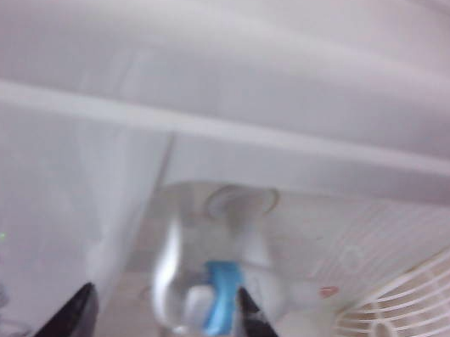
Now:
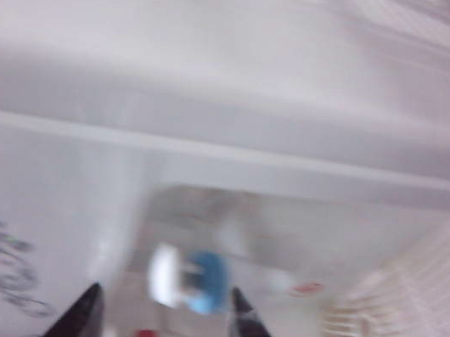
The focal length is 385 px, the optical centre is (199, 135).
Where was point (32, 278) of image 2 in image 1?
[1, 297]
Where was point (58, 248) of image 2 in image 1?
[33, 261]
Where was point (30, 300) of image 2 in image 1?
[1, 319]
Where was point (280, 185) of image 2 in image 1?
[331, 182]
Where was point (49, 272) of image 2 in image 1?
[24, 289]
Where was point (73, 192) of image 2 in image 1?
[50, 189]
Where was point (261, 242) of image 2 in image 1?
[277, 243]
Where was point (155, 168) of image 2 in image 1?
[168, 157]
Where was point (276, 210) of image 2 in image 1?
[299, 209]
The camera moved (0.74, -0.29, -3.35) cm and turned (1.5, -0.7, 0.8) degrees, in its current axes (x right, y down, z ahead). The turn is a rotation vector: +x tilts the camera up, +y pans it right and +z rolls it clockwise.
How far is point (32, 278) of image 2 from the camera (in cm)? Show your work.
In image 1: (1, 297)
Lens distortion: small
Without the rotation = (1, 297) rotated by (-1.5, 0.7, -0.8) degrees = (7, 311)
Disparity in y = 311 - 278 = 33 px
Pixels from centre = 311 - 135 = 176 px
Depth = (focal length * move down - pixels from centre * move ahead) / disparity = (385 * (-0.29) - 176 * (-3.35)) / 33 = (-111.65 - (-589.6)) / 33 = 477.95 / 33 = 14.5 cm
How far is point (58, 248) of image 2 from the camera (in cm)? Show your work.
In image 1: (33, 261)
Lens distortion: small
Without the rotation = (33, 261) rotated by (-1.5, 0.7, -0.8) degrees = (39, 274)
Disparity in y = 274 - 248 = 26 px
Pixels from centre = 274 - 135 = 139 px
Depth = (focal length * move down - pixels from centre * move ahead) / disparity = (385 * (-0.29) - 139 * (-3.35)) / 26 = (-111.65 - (-465.65)) / 26 = 354 / 26 = 13.6 cm
